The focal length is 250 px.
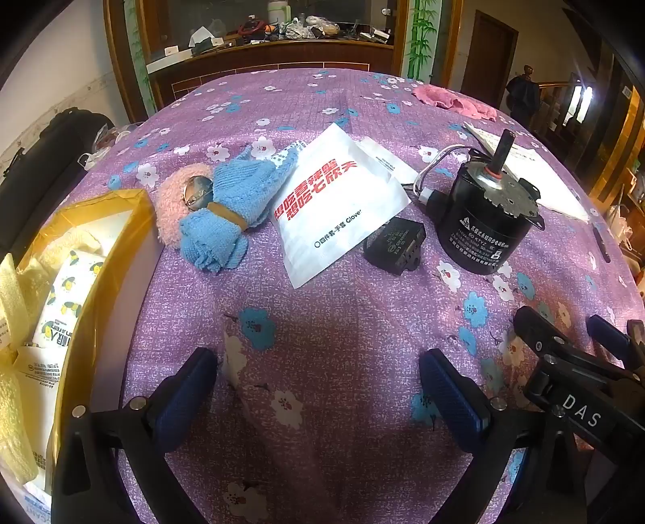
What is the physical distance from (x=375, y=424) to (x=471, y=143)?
349mm

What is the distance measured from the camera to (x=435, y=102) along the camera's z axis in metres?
0.343

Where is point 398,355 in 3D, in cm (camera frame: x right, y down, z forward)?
(3.8, 3.8, 11.2)

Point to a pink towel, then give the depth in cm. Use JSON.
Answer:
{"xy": [455, 102], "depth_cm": 32.8}

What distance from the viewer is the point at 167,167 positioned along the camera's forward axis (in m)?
0.183

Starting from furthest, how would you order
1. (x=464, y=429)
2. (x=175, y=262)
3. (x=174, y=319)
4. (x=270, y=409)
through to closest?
(x=175, y=262), (x=174, y=319), (x=270, y=409), (x=464, y=429)

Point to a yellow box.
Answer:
[100, 250]

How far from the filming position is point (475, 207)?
0.115 meters

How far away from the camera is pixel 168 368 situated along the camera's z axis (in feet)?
0.342

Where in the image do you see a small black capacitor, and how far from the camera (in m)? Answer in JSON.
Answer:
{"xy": [394, 246], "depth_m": 0.131}

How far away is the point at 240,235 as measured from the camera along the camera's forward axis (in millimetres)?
137

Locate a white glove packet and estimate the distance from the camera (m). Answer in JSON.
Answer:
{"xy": [335, 201], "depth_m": 0.127}

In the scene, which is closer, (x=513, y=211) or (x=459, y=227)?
(x=513, y=211)

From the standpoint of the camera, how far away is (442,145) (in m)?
0.232

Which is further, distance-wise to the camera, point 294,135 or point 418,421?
point 294,135

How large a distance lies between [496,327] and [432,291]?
0.049 metres

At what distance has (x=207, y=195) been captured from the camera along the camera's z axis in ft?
0.442

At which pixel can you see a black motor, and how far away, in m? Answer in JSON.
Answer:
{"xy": [488, 217], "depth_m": 0.111}

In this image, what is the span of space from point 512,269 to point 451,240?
0.061m

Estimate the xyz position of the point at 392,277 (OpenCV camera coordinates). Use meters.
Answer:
(0.041, 0.000, 0.136)

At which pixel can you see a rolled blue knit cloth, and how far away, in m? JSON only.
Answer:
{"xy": [229, 205], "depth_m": 0.124}

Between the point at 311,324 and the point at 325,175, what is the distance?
0.082 metres

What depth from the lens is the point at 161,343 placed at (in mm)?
111
